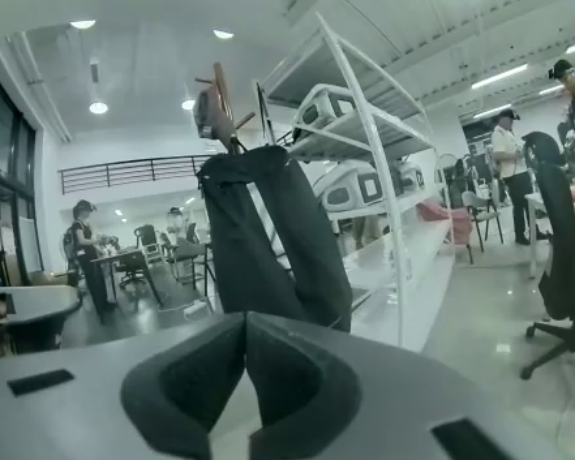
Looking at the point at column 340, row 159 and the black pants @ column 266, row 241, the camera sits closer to the black pants @ column 266, row 241.
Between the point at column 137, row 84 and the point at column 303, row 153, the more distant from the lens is the point at column 137, row 84.
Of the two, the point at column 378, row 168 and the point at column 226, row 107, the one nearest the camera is the point at column 226, row 107.
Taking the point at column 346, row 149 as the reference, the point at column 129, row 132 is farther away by 2.9 m.
